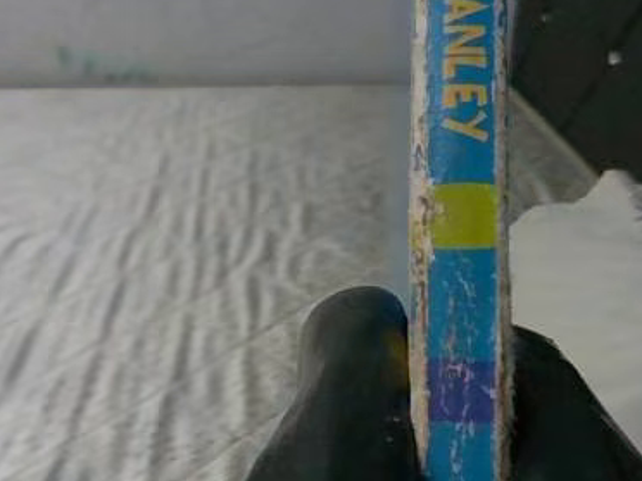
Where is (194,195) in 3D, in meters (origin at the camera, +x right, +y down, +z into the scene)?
(-0.171, -0.059, 0.981)

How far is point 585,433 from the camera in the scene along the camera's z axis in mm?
65

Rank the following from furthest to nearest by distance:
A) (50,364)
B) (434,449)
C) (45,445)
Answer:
(50,364) → (45,445) → (434,449)

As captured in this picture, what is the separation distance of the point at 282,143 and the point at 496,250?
1.08m

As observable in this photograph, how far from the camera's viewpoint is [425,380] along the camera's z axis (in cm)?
6.3

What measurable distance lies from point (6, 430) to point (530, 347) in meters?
0.61

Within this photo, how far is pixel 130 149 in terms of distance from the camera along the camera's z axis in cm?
112.0

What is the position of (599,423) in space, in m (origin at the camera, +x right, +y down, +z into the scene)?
(0.028, 0.018, 0.067)

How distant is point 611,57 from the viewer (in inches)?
37.67

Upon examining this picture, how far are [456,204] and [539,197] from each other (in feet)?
3.08

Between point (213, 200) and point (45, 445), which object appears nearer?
point (45, 445)

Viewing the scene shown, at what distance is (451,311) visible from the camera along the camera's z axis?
0.06 metres

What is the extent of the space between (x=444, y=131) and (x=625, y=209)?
1.908ft

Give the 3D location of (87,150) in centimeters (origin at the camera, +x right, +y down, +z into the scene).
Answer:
(-35.2, -13.4, 111.4)

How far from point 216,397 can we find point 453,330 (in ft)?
1.95

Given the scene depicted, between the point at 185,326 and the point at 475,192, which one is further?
the point at 185,326

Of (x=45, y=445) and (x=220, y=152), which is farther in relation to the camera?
(x=220, y=152)

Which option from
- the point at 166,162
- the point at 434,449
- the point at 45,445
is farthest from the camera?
the point at 166,162

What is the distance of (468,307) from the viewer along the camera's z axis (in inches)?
2.48

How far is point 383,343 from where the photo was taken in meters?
0.08

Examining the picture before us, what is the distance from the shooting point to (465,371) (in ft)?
0.20

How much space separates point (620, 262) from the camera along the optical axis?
0.53 metres

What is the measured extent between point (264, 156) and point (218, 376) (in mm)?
508
